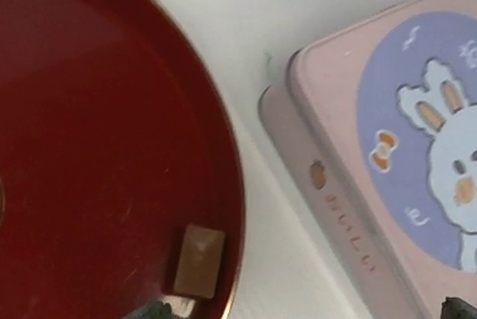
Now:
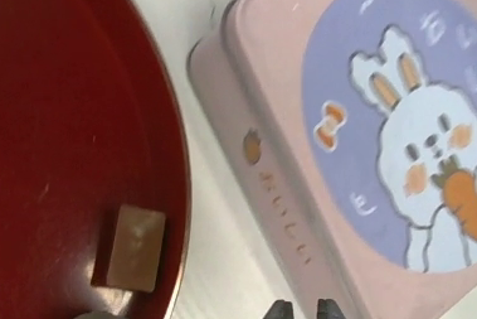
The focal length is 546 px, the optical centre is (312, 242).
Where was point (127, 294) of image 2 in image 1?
[191, 301]
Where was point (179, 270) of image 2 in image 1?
[234, 280]
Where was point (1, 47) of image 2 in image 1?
[97, 98]
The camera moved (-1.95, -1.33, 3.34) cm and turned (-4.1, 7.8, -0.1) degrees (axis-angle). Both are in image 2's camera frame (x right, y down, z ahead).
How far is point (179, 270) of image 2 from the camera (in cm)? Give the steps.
Match in image 1: (234, 280)
Lens distortion: small
Without the rotation = (234, 280) rotated by (4.1, -7.8, 0.1) degrees = (156, 241)
Disparity in y = 241 - 270 = -29 px
Pixels from centre = 241 - 242 = -1 px
Depth = (focal length · move down - pixels from centre · move ahead) / disparity = (546 · (-1.33) - (-1) · 3.34) / (-29) = (-726.18 - (-3.34)) / (-29) = -722.84 / (-29) = 24.9 cm
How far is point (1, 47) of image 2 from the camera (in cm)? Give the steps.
Match in image 1: (97, 98)
Lens distortion: small
Without the rotation = (97, 98) rotated by (4.1, -7.8, 0.1) degrees = (0, 43)
Disparity in y = 43 - 47 = -4 px, too small to triangulate
Estimated depth ≈ 23.3 cm
